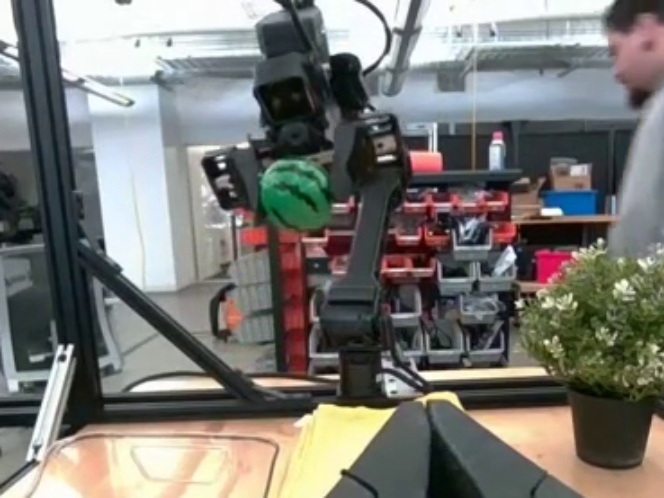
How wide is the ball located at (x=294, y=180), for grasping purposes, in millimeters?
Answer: 55
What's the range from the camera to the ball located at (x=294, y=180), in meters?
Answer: 0.451
